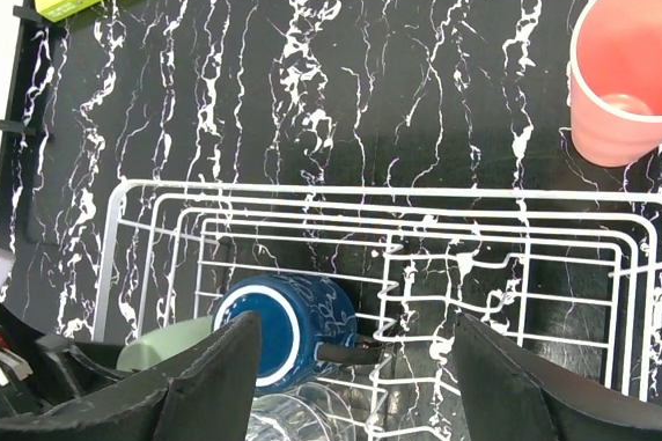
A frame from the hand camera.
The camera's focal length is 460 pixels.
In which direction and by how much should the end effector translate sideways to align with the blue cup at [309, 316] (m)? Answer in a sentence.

In the left-right direction, the blue cup at [309, 316] is displaced from the claw by 0.031 meters to the left.

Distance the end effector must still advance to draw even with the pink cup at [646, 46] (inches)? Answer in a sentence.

Projected onto the approach axis, the distance from the fingertips to the pink cup at [646, 46] comes to 8.4 inches.

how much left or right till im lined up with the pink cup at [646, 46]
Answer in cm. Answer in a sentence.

With respect to the gripper tips, the lateral displacement of the pink cup at [646, 46] is 18.9 centimeters to the right.

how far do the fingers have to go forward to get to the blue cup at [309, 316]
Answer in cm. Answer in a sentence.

In the gripper's forward direction, the gap from the tips to the blue cup at [309, 316] measures 9.2 centimeters.

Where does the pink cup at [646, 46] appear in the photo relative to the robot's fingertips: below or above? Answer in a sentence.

In the photo, the pink cup at [646, 46] is above the robot's fingertips.

